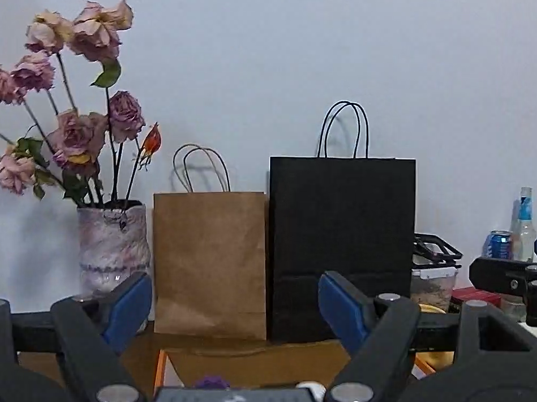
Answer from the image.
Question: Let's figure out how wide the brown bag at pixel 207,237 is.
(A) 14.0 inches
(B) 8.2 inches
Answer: B

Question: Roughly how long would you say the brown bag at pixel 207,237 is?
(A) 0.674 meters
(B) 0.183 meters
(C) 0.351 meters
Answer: C

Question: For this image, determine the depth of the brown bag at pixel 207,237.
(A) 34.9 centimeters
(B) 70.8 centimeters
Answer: B

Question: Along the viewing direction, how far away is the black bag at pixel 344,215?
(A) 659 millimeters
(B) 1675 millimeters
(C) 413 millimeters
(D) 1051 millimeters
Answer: A

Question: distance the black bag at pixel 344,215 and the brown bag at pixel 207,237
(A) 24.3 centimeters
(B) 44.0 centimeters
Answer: A

